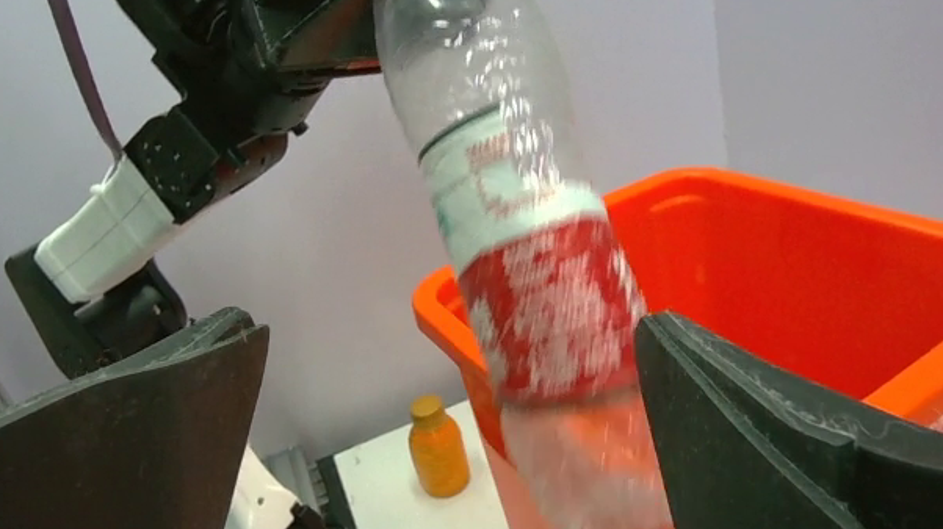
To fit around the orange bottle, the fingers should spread 6 centimetres.
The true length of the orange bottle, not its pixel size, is 13 centimetres.
